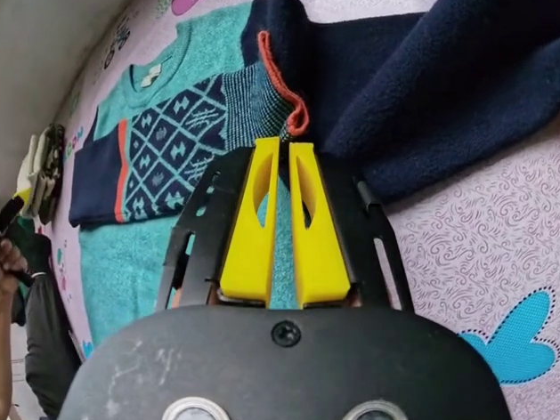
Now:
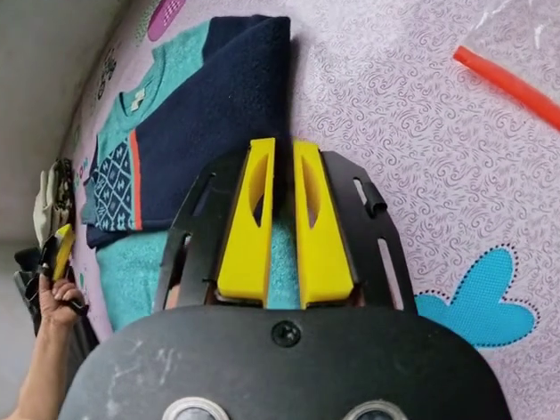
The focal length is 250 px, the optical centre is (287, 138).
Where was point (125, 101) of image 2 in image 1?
[135, 75]
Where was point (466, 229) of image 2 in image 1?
[518, 270]
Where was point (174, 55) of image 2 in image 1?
[202, 34]
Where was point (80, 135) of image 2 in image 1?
[78, 103]
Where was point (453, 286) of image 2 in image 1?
[494, 326]
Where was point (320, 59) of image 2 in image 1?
hidden
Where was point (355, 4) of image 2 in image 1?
hidden
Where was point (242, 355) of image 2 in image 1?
on the gripper
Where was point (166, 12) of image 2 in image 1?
out of view
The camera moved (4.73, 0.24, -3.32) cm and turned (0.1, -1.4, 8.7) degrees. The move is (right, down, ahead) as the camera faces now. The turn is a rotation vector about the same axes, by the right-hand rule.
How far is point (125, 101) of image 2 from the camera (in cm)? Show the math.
Same point in image 1: (135, 75)
Lens distortion: too large to triangulate
Depth ≈ 47.3 cm
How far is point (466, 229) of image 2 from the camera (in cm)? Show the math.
Same point in image 1: (518, 270)
Lens distortion: too large to triangulate
Depth ≈ 14.1 cm
